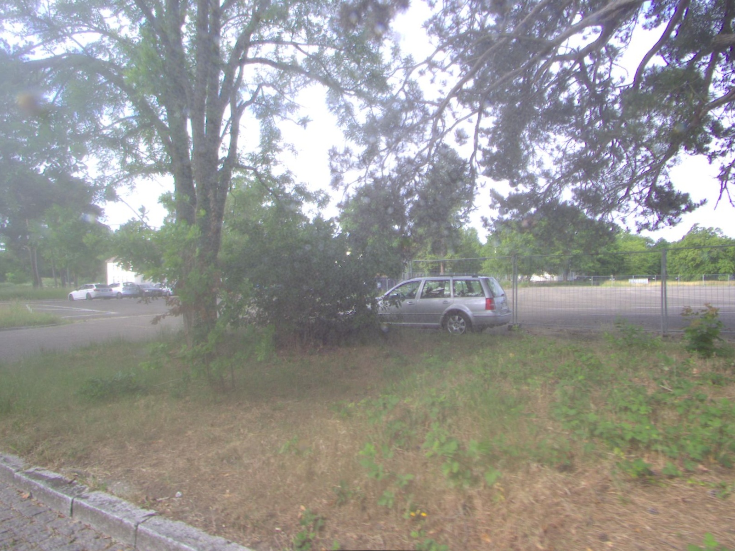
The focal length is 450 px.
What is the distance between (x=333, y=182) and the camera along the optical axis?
7347 mm

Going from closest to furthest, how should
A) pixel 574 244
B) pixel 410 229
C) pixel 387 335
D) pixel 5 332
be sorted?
pixel 410 229 < pixel 387 335 < pixel 574 244 < pixel 5 332

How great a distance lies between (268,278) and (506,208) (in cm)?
948

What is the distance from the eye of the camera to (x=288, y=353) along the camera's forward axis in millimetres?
8070

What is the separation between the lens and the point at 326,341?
8.87 m

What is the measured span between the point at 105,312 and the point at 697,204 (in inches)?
911

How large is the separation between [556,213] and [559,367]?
23.9 ft

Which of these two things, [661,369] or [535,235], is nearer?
[661,369]

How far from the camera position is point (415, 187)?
7904 millimetres

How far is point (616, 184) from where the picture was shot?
1058 centimetres

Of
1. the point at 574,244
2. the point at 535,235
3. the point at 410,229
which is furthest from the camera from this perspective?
the point at 535,235

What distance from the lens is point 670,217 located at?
10.5 m

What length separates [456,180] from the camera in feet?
27.0

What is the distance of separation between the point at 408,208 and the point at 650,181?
647 cm

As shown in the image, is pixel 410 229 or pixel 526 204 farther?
pixel 526 204

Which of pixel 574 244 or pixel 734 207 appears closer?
pixel 734 207

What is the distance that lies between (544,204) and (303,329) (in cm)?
672

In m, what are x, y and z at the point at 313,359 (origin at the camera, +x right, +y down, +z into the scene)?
(-0.95, 1.41, 7.85)

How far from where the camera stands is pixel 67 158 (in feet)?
14.9

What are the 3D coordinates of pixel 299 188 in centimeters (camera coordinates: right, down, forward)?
(-144, -177, 957)

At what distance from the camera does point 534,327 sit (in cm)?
1308

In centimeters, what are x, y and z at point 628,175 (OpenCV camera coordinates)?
(616, -228, 1067)

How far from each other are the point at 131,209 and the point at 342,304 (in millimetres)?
4430
